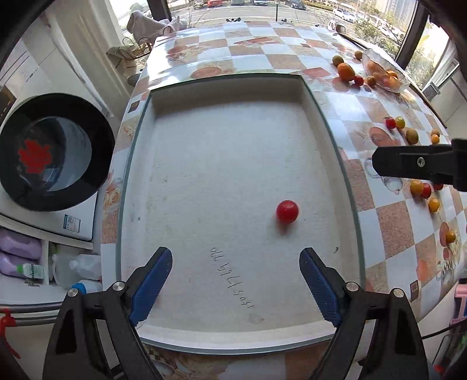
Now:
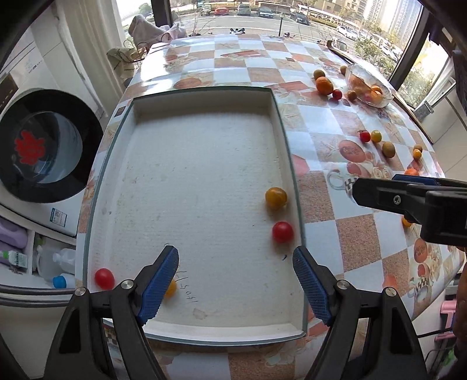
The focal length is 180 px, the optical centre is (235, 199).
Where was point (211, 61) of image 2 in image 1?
[226, 49]
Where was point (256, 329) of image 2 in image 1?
[312, 325]
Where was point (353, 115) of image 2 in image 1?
[376, 101]
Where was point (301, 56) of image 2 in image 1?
[314, 42]
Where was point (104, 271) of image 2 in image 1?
hidden
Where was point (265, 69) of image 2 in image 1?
[284, 56]
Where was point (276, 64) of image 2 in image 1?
[293, 51]
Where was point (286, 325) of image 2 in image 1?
hidden
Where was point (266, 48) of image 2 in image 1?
[278, 34]
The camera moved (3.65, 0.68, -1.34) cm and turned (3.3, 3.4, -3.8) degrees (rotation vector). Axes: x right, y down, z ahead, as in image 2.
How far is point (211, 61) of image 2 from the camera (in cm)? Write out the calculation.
Same point in image 1: (226, 49)
Lens distortion: too large to triangulate
Depth ≈ 30.8 cm
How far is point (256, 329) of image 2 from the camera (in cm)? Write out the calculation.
Same point in image 1: (312, 325)
Lens distortion: too large to triangulate
Depth ≈ 13.5 cm
